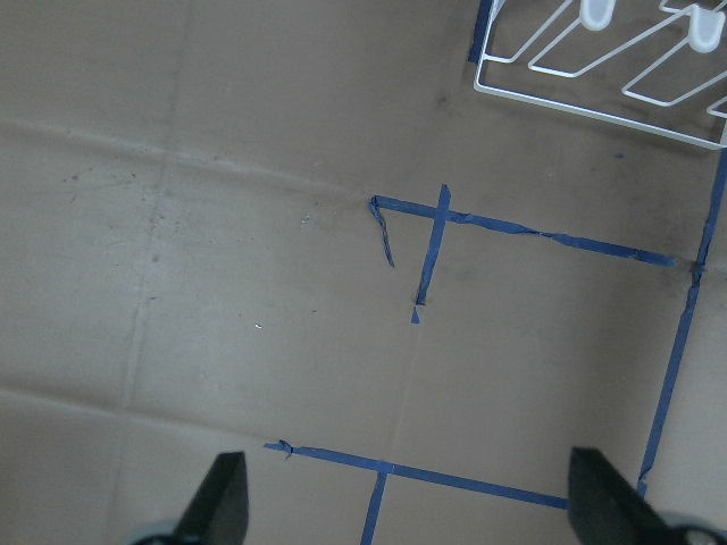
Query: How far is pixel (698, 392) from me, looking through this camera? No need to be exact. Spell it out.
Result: Forty-eight centimetres.
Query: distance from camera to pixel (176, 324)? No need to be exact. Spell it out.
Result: Forty-eight centimetres.
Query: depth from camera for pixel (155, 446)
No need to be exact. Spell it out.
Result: Forty-nine centimetres.
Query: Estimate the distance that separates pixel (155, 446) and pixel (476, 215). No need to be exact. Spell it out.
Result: Thirty-seven centimetres.
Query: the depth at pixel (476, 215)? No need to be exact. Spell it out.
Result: Forty-seven centimetres.
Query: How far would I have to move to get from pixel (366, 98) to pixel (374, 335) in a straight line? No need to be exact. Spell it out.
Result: Twenty-one centimetres.
